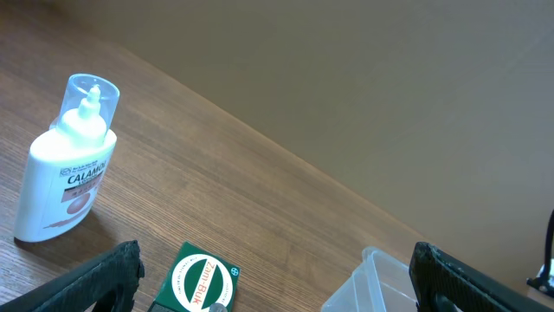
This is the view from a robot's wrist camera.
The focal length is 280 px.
Input: Could you check whether the gripper is right or left of the green box seen at (201, 281) in this image?
Output: right
Input: Tell me whether the green box seen at (201, 281) is left or right of the white calamine bottle in the image.
Output: right
Input: in the image, relative to the container seen at (377, 289), is the green box seen at (201, 281) left or right?
Output: left
Input: The white calamine bottle is the goal: which vertical direction on screen gets the container seen at (377, 289) there?
Output: up
Input: If someone slid the white calamine bottle over to the green box seen at (201, 281), would it travel up or down in the frame?
Output: down
